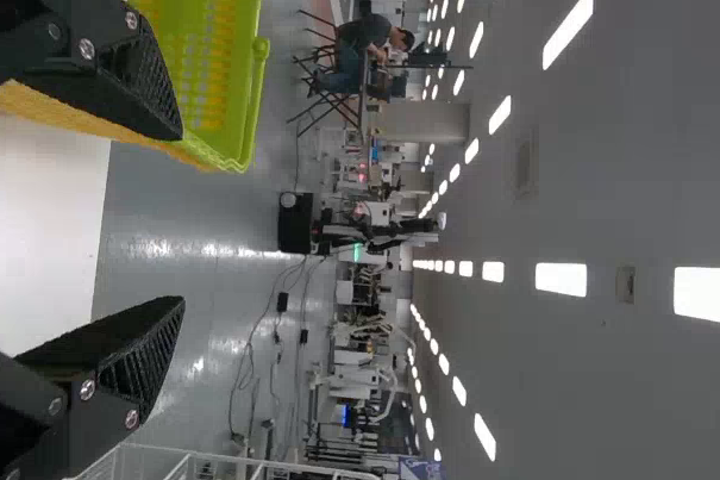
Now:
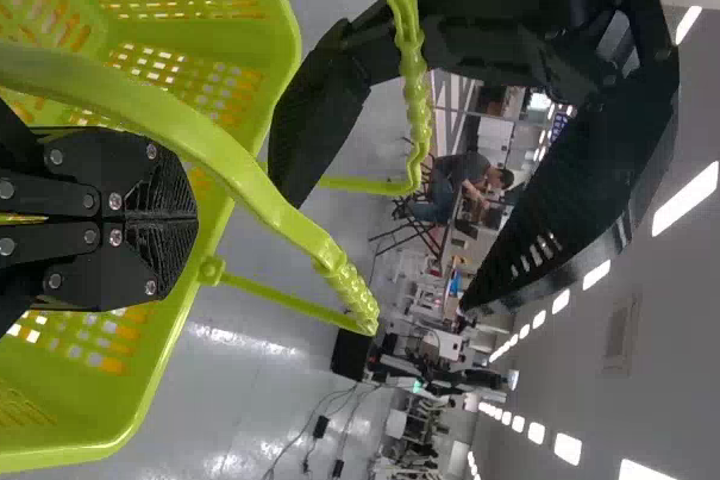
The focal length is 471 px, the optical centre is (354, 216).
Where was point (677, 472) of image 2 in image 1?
[577, 258]
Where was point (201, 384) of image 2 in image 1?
[171, 274]
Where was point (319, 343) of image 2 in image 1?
[264, 228]
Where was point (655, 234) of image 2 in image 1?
[546, 66]
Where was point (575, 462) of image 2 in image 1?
[500, 280]
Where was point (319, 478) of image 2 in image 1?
[290, 346]
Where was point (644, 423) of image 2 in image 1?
[551, 231]
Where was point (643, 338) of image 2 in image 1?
[544, 163]
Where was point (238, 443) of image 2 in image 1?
[215, 324]
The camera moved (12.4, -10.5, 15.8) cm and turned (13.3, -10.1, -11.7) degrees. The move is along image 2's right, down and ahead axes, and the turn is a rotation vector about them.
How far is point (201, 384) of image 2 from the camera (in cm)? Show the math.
Match in image 1: (171, 274)
Lens distortion: small
Without the rotation = (171, 274) rotated by (-13.3, 10.1, 11.7) degrees = (236, 353)
Disparity in x = 236 − 201 = 35 px
Pixels from centre = 236 − 354 = -118 px
Depth = (focal length × move right − pixels from centre × move ahead) ÷ disparity = (471 × 12.4 − (-118) × 15.8) ÷ 35 = (5840.4 − (-1864.4)) ÷ 35 = 7704.8 ÷ 35 = 220.1 cm
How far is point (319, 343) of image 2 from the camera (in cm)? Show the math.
Match in image 1: (264, 228)
Lens distortion: small
Without the rotation = (264, 228) rotated by (-13.3, 10.1, 11.7) degrees = (335, 328)
Disparity in x = 335 − 319 = 16 px
Pixels from centre = 335 − 354 = -19 px
Depth = (focal length × move right − pixels from centre × move ahead) ÷ disparity = (471 × 12.4 − (-19) × 15.8) ÷ 16 = (5840.4 − (-300.2)) ÷ 16 = 6140.6 ÷ 16 = 383.8 cm
